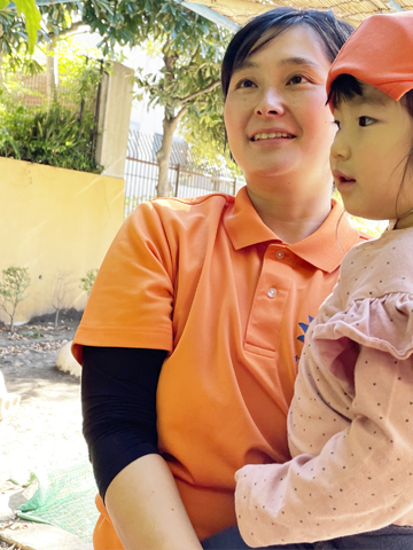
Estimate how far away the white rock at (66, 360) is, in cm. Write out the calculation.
Opposite edges: (65, 343), (79, 378)
Real size ≈ 39.9 cm
Size in the image = √((79 - 65)² + (378 - 343)²) = 38 px
Focal length ≈ 630 px
Distance = focal length × real size / size in the image = 630 × 39.9 / 38 = 661.5 cm
